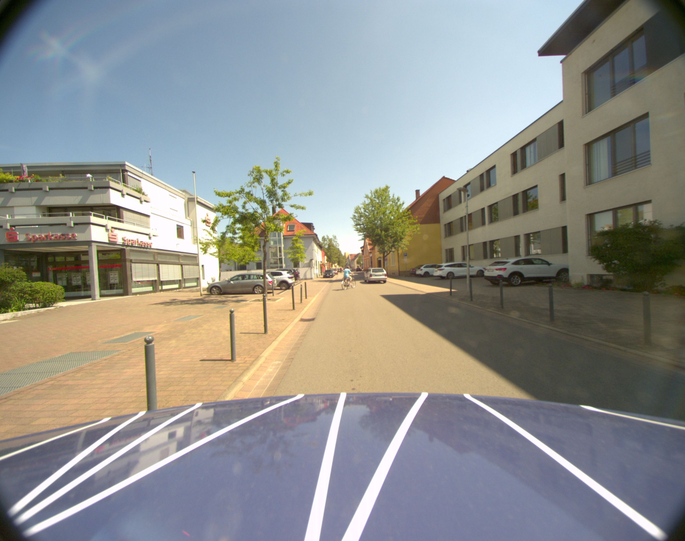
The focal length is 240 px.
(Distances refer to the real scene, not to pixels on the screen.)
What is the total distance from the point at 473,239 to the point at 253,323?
80.3ft

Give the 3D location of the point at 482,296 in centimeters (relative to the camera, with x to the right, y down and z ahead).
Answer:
(637, 108, 1105)

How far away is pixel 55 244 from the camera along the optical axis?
13.7 metres

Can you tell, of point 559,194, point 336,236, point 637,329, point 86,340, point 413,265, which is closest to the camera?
point 637,329

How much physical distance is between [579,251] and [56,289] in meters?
25.4

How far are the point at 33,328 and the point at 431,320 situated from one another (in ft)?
42.8

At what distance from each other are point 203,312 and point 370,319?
7047mm

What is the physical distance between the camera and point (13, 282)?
32.1ft

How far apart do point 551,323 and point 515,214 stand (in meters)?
16.9

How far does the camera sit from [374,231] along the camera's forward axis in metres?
28.3

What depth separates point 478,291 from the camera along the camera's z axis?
42.4 feet

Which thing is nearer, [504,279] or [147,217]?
[504,279]

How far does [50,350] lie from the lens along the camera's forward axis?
5.49 m

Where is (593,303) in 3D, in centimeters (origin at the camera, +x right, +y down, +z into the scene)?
(839, 102, 808)

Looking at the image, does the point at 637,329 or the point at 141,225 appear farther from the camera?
the point at 141,225

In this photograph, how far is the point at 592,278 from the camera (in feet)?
36.9

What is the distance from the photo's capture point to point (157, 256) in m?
19.2

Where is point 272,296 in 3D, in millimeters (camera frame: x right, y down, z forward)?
(-4655, 1516, 15590)

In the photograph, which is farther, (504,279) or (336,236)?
(336,236)

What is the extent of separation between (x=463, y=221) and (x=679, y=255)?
21.2 meters

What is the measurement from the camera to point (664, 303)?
7.30 m

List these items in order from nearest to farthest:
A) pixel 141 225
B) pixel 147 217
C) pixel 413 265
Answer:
pixel 141 225 < pixel 147 217 < pixel 413 265

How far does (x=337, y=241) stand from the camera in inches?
1778
